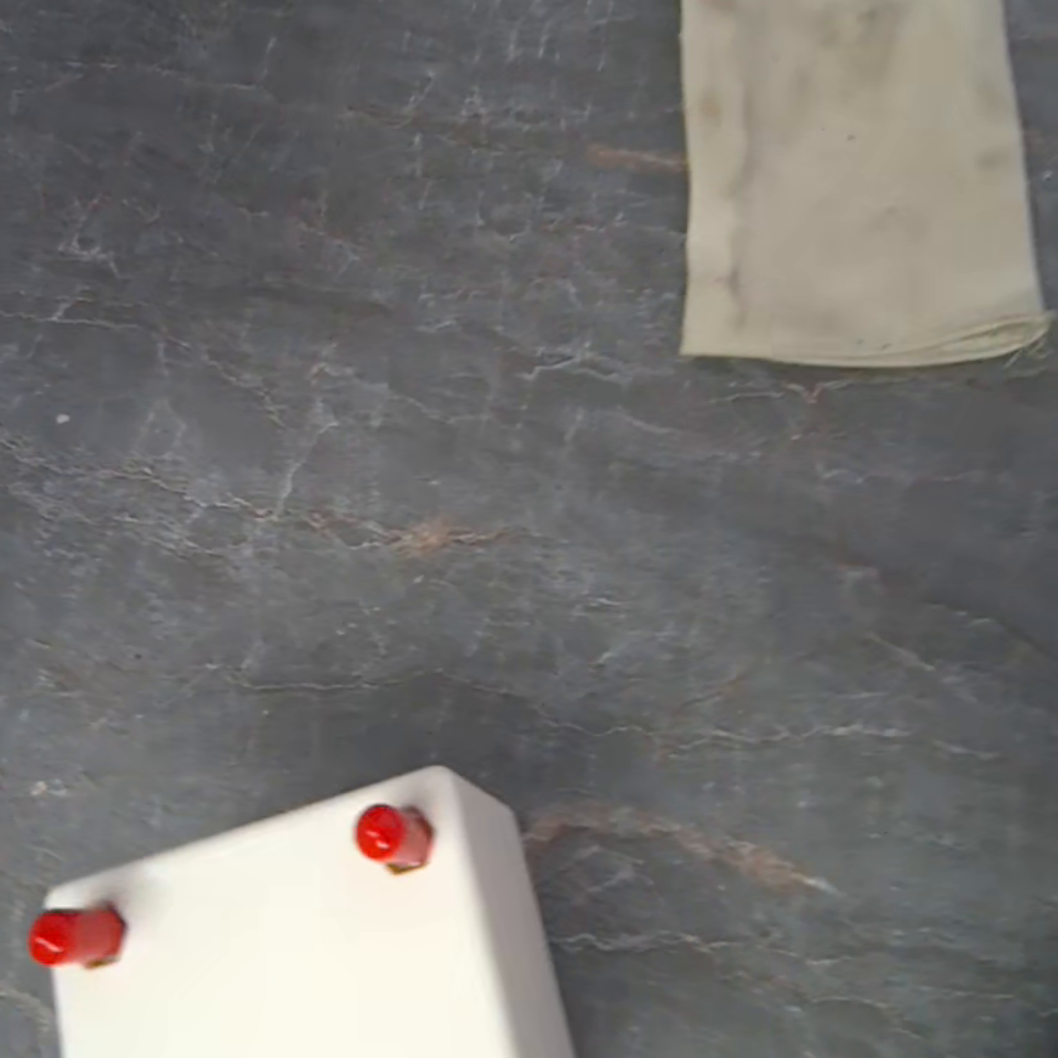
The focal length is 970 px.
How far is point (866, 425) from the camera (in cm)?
35.6
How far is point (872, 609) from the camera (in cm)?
34.0
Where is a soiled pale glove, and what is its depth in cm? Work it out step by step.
Pixel: (853, 115)
Opposite edges: (684, 90), (1009, 77)
Size in pixels = sqrt((1009 - 684)^2 + (90 - 77)^2) = 325 px
Real size: about 12.6 cm
Depth = focal length * real size / size in pixels = 970 * 12.6 / 325 = 37.6 cm
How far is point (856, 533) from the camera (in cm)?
34.7
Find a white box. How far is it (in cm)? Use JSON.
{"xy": [318, 1045], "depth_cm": 22.5}
